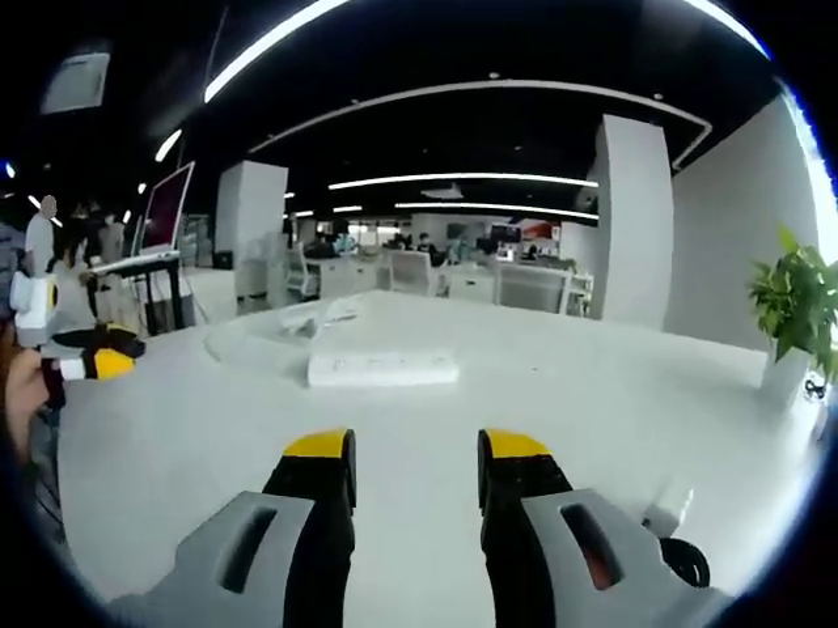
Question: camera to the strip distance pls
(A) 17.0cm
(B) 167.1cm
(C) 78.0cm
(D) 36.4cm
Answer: D

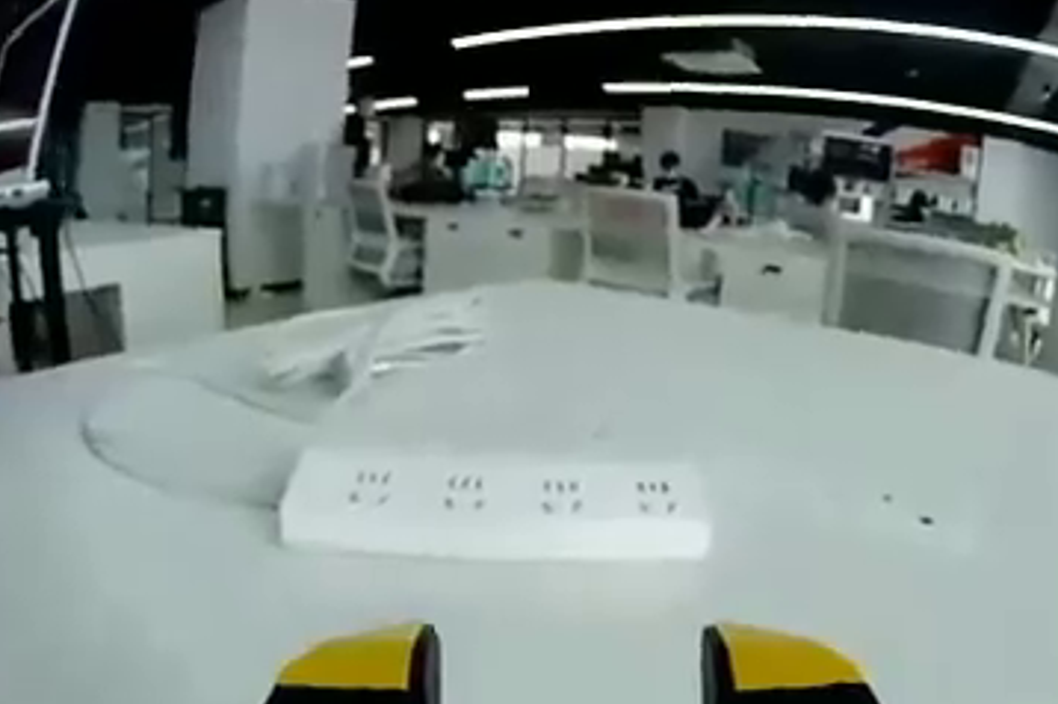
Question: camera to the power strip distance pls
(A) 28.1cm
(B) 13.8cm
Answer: A

